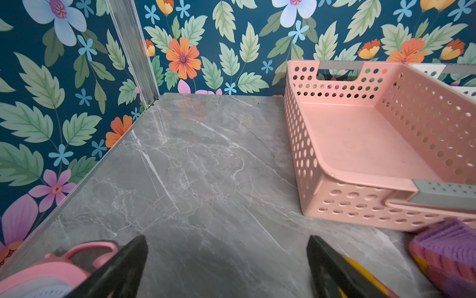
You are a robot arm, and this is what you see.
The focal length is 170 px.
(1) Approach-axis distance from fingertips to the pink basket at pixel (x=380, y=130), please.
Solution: 8.6 inches
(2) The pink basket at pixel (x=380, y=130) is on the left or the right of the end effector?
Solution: Right
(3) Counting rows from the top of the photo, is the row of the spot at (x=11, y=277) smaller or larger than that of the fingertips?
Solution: Larger
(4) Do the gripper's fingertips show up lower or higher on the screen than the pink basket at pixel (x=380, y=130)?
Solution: Lower
